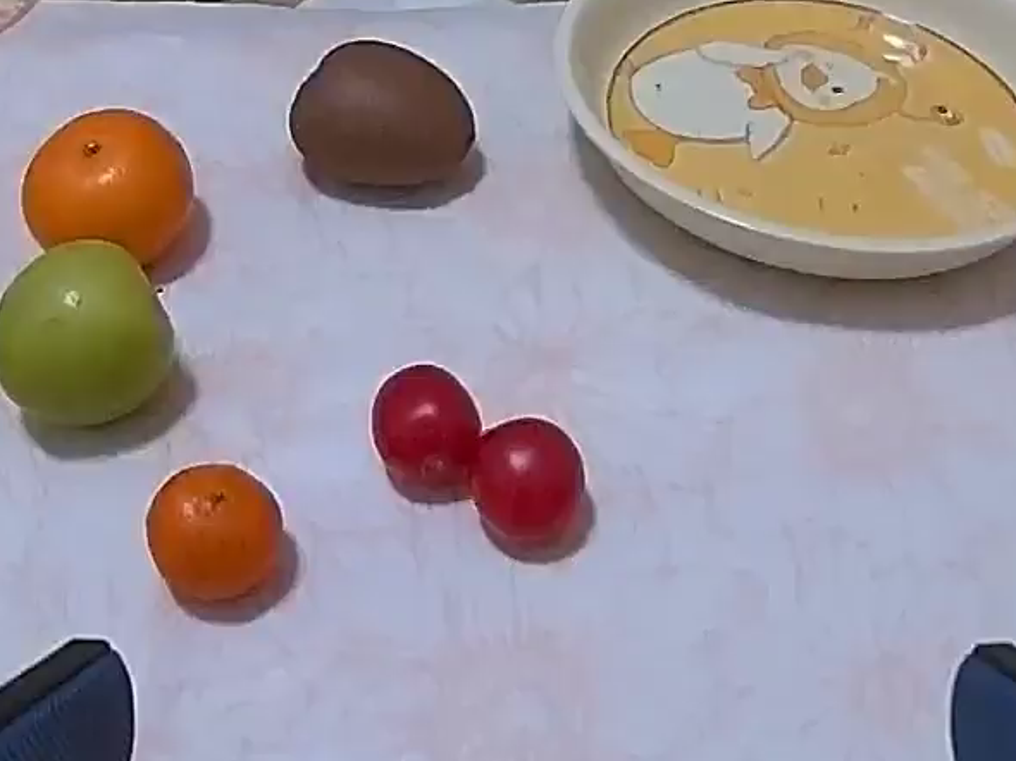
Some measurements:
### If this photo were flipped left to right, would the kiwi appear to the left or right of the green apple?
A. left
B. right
A

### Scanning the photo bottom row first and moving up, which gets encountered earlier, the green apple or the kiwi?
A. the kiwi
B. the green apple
B

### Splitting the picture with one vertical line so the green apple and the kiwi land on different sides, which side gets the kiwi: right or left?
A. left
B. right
B

